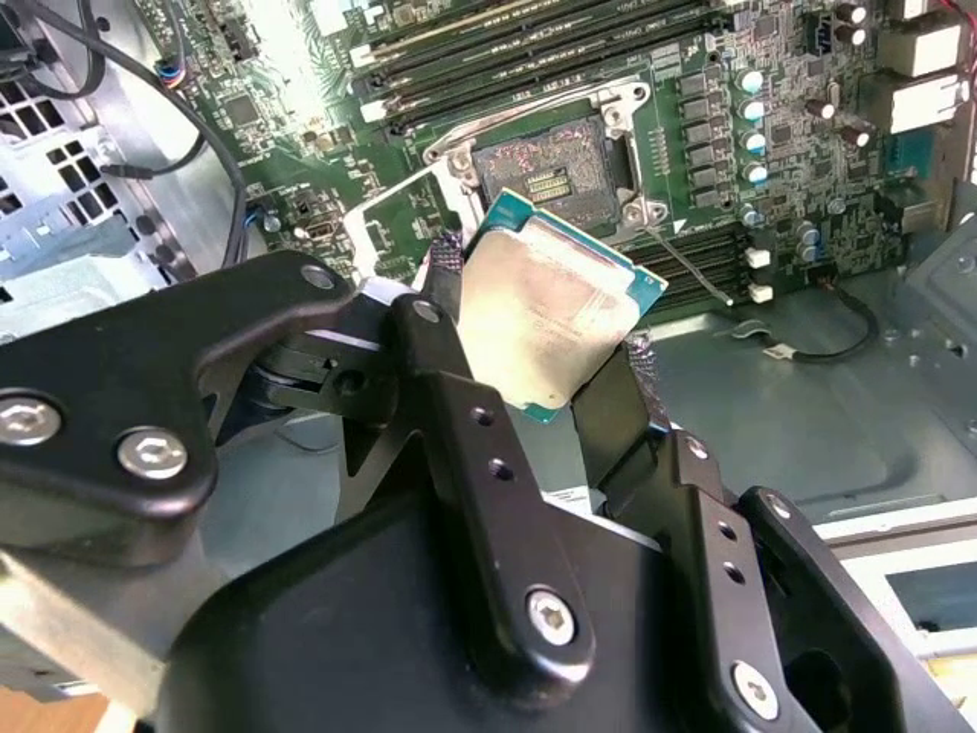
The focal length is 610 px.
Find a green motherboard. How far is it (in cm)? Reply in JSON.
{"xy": [649, 121], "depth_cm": 26.4}
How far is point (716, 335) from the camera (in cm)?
31.2
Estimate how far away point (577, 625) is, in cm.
6.3
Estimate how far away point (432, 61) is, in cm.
25.0
